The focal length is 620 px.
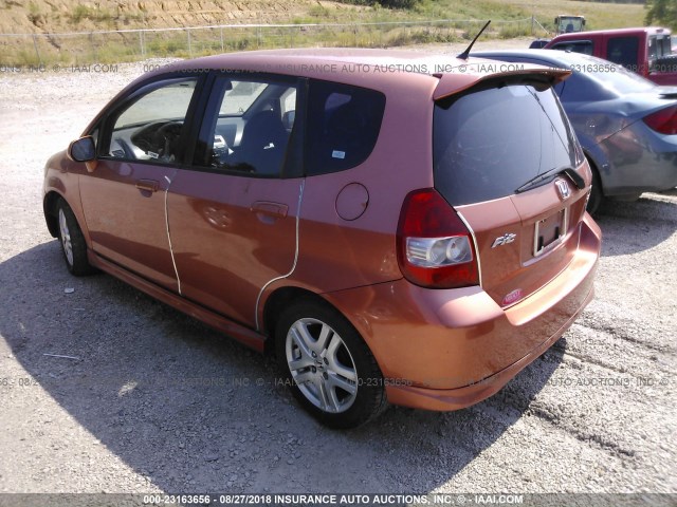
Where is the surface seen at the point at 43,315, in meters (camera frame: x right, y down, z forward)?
(-2.14, 0.45, 4.46)

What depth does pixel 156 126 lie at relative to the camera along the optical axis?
428cm

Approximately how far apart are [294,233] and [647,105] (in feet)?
14.6

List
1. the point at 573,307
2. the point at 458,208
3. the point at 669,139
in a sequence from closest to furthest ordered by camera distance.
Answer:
1. the point at 458,208
2. the point at 573,307
3. the point at 669,139

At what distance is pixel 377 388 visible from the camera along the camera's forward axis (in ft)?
9.39

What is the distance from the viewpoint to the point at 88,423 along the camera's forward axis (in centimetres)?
326

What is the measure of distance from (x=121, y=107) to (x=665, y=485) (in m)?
3.91

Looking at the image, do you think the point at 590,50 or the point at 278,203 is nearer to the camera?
the point at 278,203

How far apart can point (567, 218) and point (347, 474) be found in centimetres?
175

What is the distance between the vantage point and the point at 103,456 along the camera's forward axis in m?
3.00

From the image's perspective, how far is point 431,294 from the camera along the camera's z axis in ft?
8.52

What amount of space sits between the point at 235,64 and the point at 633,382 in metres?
2.89

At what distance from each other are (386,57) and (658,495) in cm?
242

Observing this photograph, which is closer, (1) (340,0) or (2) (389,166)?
(2) (389,166)

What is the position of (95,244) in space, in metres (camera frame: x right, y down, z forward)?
(-1.84, -0.07, 4.67)

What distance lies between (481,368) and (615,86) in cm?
460

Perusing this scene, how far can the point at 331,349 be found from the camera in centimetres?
299

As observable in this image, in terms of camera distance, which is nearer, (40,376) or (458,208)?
(458,208)

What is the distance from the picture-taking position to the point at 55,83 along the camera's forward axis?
59.6ft

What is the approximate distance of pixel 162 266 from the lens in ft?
13.0

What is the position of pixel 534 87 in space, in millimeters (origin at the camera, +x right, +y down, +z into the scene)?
(1052, -893, 3297)

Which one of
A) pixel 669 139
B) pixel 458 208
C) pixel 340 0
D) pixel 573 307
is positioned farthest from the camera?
pixel 340 0

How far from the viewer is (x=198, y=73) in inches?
145
